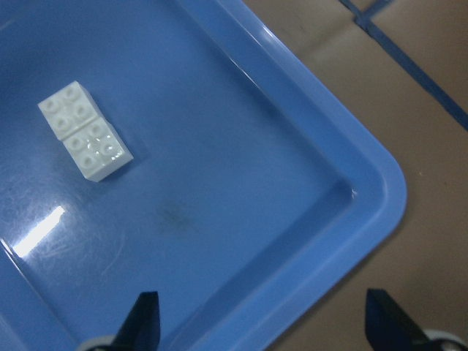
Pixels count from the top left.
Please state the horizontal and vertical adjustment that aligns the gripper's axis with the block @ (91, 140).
left 11.2 centimetres, then up 7.6 centimetres
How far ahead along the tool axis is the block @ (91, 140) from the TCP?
~8.2 centimetres
